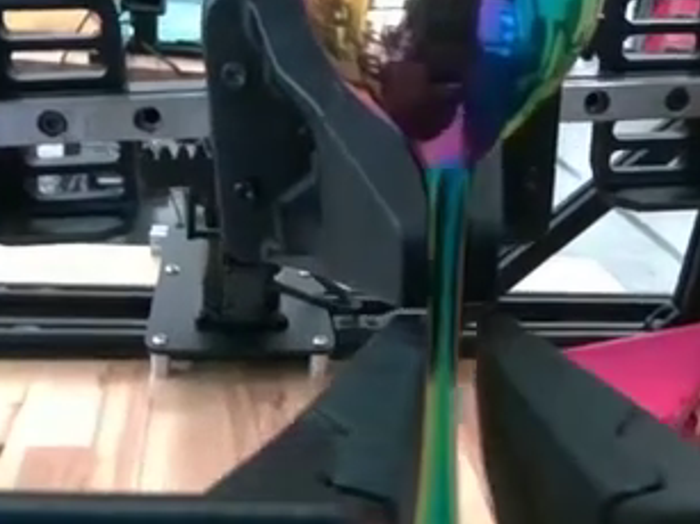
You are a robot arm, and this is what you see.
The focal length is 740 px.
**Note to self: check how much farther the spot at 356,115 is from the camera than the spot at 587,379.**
3.9 cm

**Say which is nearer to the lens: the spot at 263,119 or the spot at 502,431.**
the spot at 502,431

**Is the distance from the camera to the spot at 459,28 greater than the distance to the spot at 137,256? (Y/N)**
N

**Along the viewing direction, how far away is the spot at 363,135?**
11.8 cm

